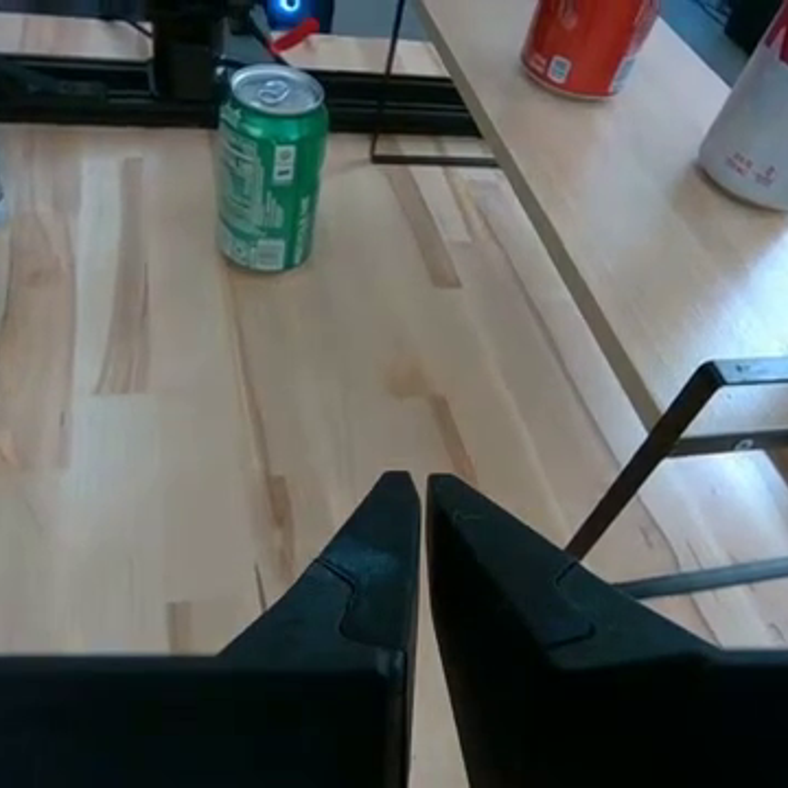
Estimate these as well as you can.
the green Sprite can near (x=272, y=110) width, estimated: 6.2 cm
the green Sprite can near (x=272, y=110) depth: 40.1 cm
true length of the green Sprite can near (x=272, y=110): 12.5 cm
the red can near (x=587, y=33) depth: 40.0 cm
